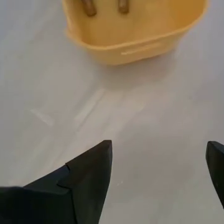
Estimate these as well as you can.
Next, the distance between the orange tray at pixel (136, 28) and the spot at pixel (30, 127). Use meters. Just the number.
0.137
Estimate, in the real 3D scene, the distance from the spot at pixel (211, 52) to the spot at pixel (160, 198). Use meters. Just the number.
0.146
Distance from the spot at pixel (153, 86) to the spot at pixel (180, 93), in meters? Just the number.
0.026
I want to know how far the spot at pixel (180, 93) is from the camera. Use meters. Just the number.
0.185
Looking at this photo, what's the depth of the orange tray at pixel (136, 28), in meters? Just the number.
0.192
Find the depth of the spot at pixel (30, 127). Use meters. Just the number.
0.196
